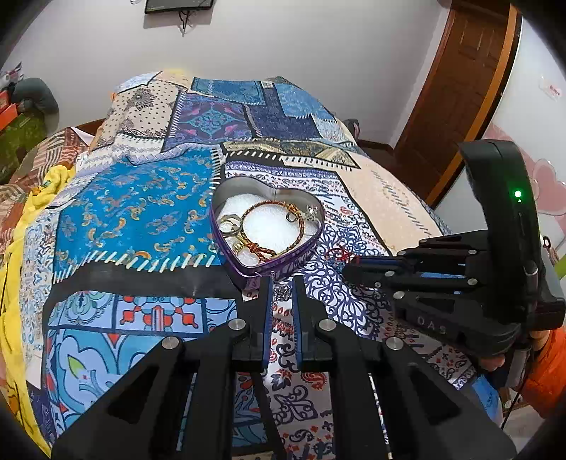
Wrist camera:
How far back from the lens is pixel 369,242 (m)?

It's 0.23 metres away.

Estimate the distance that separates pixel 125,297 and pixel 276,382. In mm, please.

Best guess: 122 millimetres.

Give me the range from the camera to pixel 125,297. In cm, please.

I'd estimate 12 centimetres.

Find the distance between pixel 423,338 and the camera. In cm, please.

The camera is 14 centimetres from pixel 423,338.

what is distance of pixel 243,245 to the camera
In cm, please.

Depth: 17 centimetres.

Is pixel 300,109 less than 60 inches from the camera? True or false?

True

